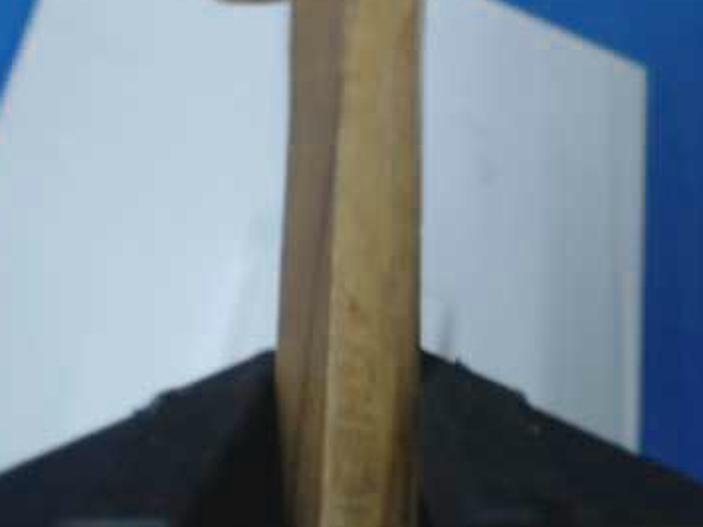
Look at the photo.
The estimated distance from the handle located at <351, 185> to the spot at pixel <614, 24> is 0.389 m.
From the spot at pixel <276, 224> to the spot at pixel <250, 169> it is 0.021 m.
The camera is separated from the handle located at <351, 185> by 0.138 m.
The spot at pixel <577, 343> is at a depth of 0.420 m.
